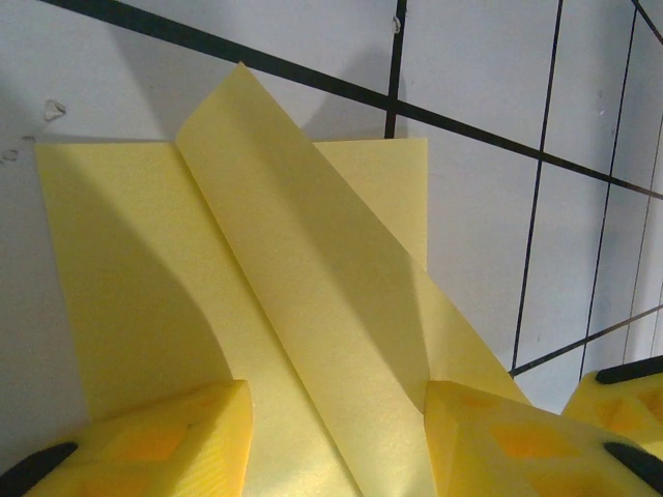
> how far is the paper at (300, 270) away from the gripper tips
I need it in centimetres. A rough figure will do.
3cm
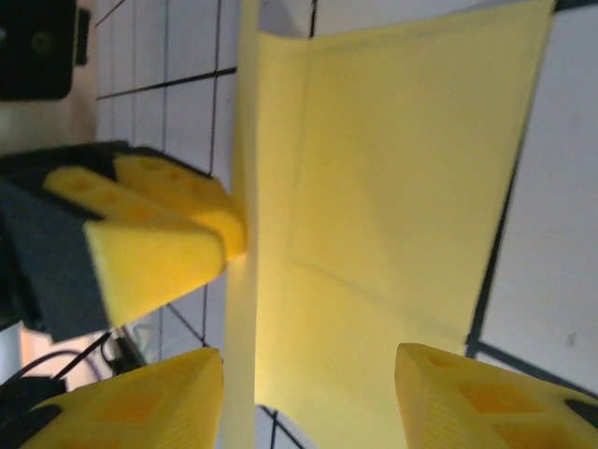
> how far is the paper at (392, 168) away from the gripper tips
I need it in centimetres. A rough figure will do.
8cm
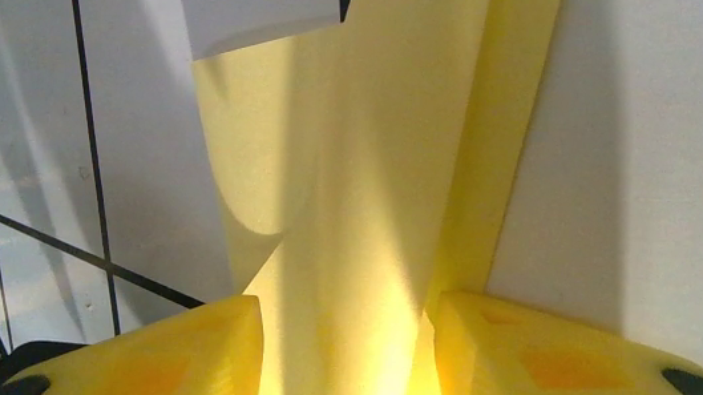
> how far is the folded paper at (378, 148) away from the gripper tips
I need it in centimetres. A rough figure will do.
3cm
